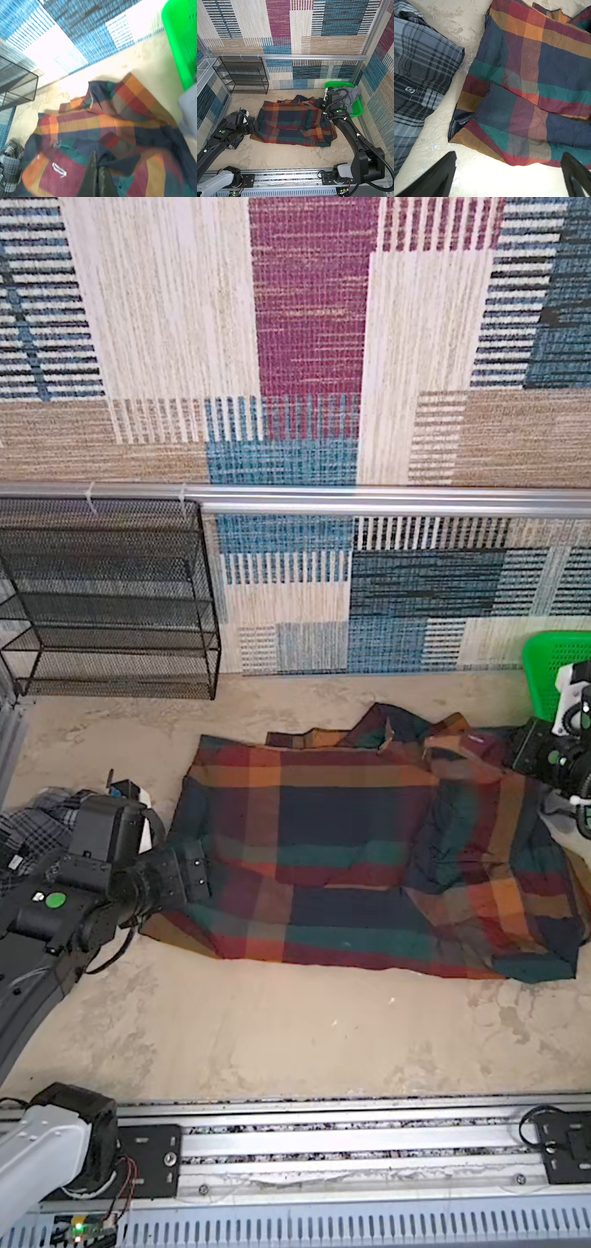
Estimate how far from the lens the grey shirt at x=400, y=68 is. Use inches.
6.8 inches
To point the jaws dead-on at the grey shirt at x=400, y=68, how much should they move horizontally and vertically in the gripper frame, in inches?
left: 6.6 inches and up: 1.8 inches
